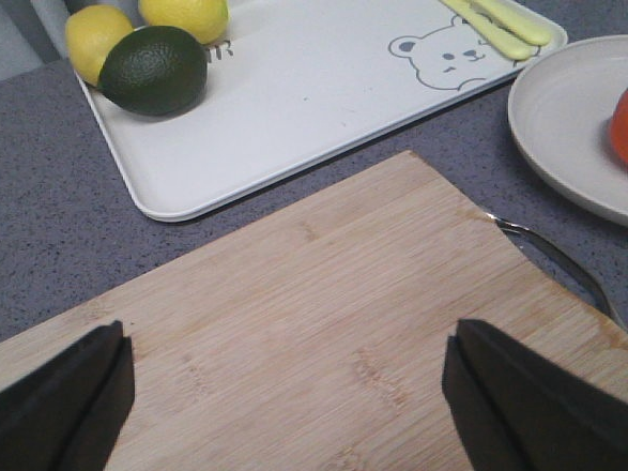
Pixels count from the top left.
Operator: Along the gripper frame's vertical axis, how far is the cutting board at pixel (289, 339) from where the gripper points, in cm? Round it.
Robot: Down: 8 cm
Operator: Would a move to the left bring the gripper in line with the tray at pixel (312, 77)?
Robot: No
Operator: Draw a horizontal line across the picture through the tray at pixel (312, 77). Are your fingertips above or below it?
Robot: Below
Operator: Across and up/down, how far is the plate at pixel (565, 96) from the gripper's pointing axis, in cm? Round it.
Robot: Right: 21 cm, up: 3 cm
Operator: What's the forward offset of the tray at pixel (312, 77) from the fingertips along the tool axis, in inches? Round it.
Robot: 15 in
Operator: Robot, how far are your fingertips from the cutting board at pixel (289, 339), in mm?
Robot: 162 mm
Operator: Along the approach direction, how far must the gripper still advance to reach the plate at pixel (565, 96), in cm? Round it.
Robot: 31 cm
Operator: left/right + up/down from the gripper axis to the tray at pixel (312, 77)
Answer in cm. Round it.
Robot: Right: 3 cm, up: 4 cm
